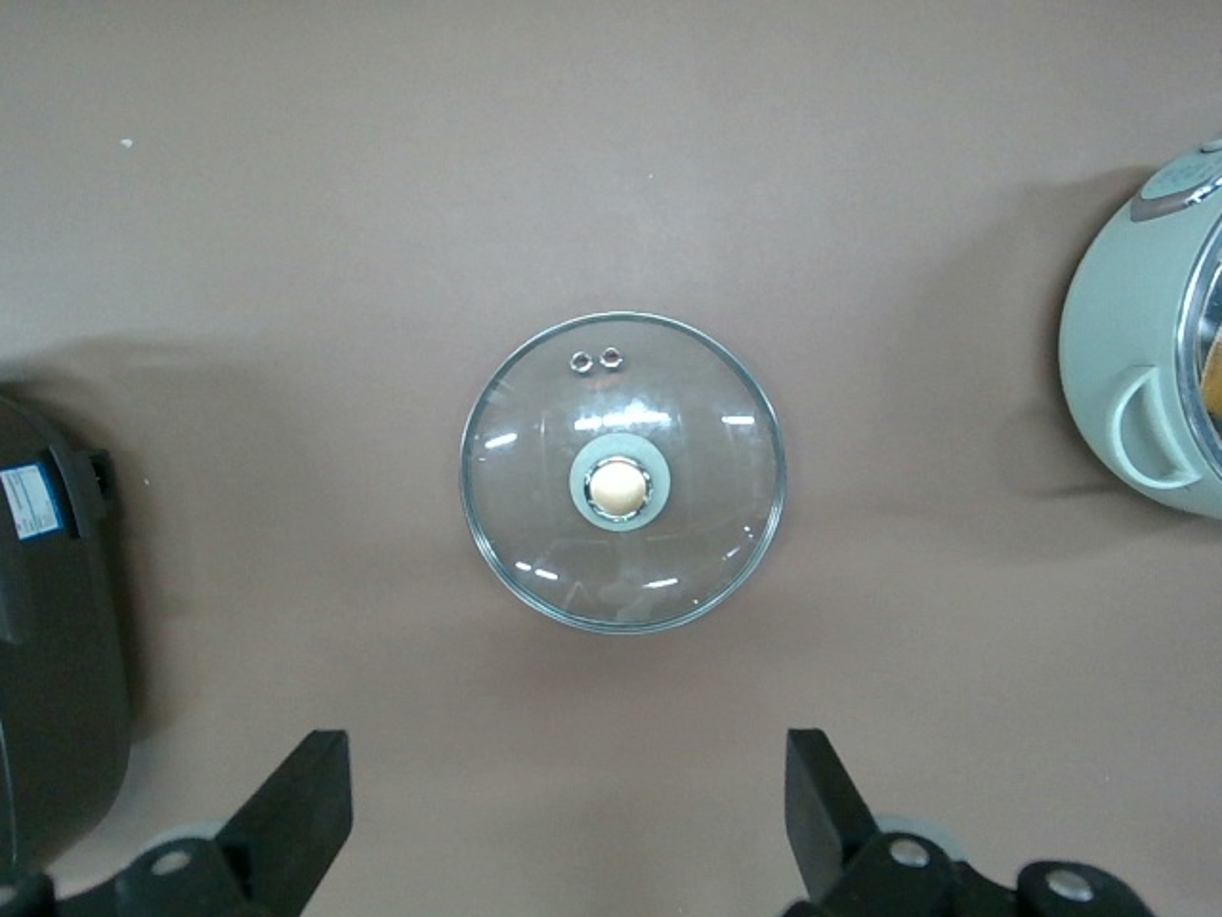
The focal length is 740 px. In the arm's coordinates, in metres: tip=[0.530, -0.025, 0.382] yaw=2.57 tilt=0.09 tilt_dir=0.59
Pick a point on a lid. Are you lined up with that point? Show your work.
Lid: at (625, 459)
Spot straight below the gripper: (618, 478)
Gap right in the image ≈ 0.004 m
Gap up in the image ≈ 0.010 m
Image right, in the arm's axes = (cos(yaw), sin(yaw)) = (cos(2.57), sin(2.57)) = (-0.841, 0.541)
Image up, in the arm's axes = (-sin(yaw), cos(yaw)) = (-0.541, -0.841)
Move = gap right × image right + gap up × image up = 0.004 × (-0.841, 0.541) + 0.010 × (-0.541, -0.841) = (-0.009, -0.006) m
Goal = tip + move = (0.530, -0.025) + (-0.009, -0.006) = (0.521, -0.031) m
Length of the move = √((-0.009)² + (-0.006)²) = 0.011 m
Lined up (within 0.02 m)? 0.011 < 0.02, so yes
